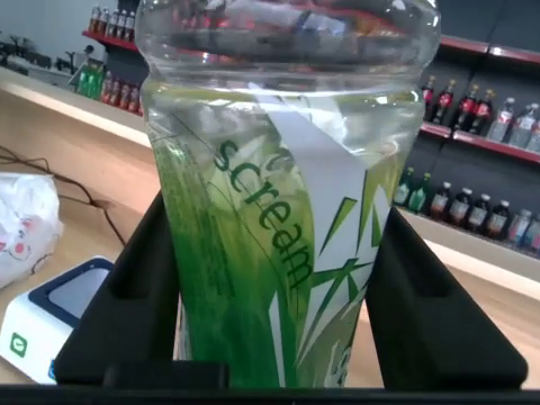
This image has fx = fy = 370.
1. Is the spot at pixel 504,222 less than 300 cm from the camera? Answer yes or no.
Yes
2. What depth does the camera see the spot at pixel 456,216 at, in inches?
~79.3 in
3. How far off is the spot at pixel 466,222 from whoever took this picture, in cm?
~200.4 cm
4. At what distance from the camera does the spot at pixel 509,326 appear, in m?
~0.526 m
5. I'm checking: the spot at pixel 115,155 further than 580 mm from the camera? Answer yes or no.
Yes
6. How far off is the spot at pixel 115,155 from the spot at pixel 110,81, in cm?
~212.0 cm
